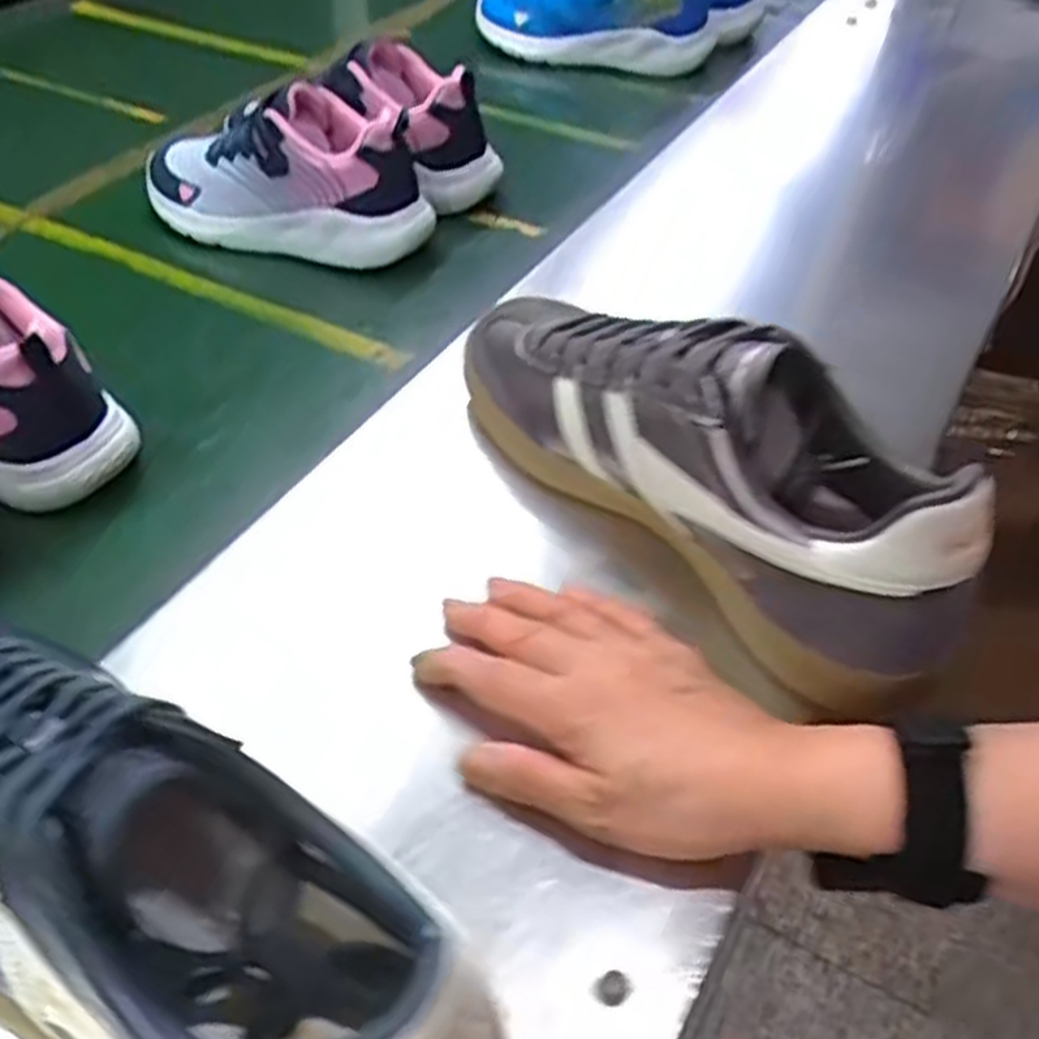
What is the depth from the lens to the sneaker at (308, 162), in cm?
70.1
